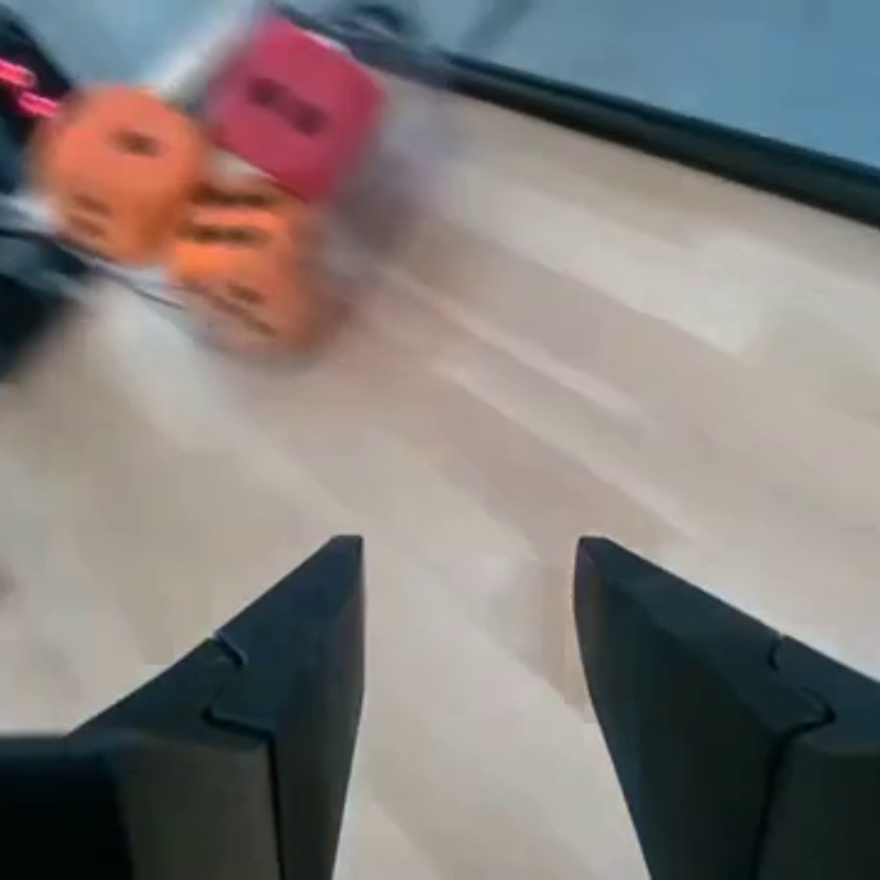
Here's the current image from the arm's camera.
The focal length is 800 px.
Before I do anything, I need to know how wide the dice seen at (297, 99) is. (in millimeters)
Approximately 90 millimeters.

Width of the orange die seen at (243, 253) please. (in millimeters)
Approximately 85 millimeters.

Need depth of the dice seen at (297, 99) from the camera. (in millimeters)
Approximately 456 millimeters.

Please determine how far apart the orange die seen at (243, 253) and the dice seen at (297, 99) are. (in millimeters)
Approximately 93 millimeters.

